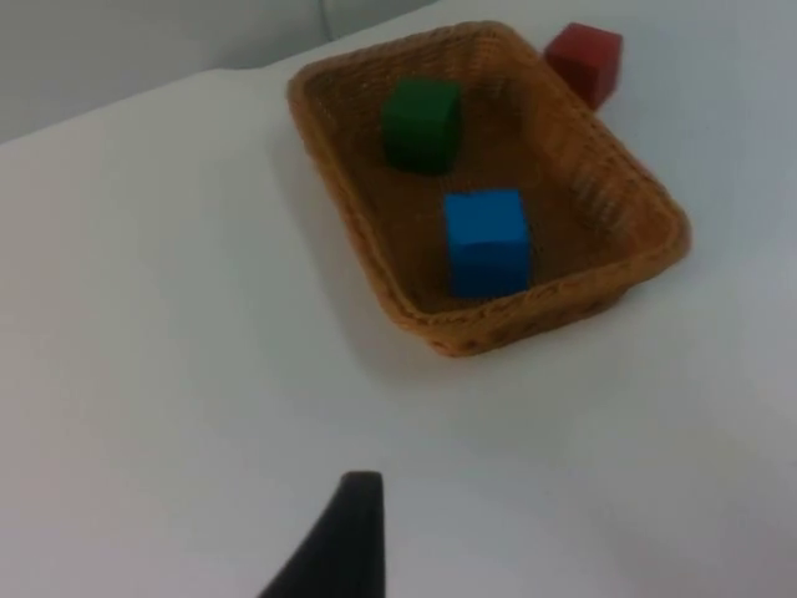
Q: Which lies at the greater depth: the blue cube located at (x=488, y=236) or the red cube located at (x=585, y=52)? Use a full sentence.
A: When the blue cube located at (x=488, y=236) and the red cube located at (x=585, y=52) are compared by camera distance, the farther is the red cube.
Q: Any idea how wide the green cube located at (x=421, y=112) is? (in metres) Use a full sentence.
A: The span of the green cube located at (x=421, y=112) from edge to edge is 0.061 m.
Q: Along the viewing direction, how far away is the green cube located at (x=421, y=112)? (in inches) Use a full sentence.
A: The green cube located at (x=421, y=112) appears at a camera distance of 22.0 in.
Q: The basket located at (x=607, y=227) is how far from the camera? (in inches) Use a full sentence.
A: Looking through the camera, the basket located at (x=607, y=227) is about 20.7 in away.
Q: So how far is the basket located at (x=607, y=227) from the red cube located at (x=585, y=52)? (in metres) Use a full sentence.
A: The distance separating the basket located at (x=607, y=227) and the red cube located at (x=585, y=52) is roughly 0.175 m.
